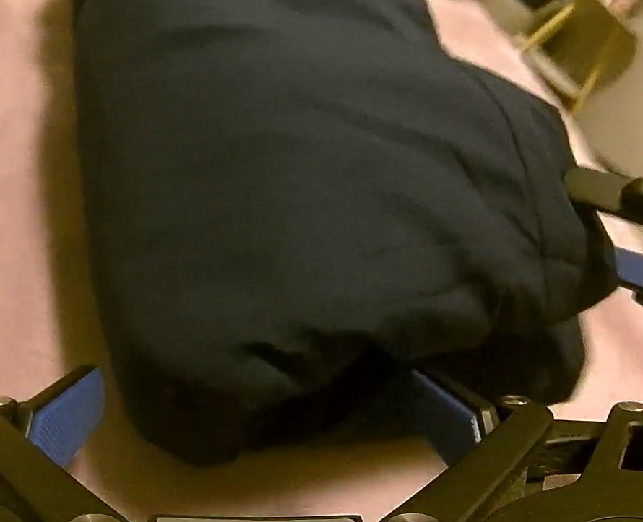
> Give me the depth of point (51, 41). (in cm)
Roughly 27.4 cm.
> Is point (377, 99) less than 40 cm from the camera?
Yes.
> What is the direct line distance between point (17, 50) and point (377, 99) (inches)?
Roughly 8.5 in.
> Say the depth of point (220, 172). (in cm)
Roughly 15.1 cm.
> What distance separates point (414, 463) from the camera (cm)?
Roughly 22.8 cm.
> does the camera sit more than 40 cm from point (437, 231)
No.
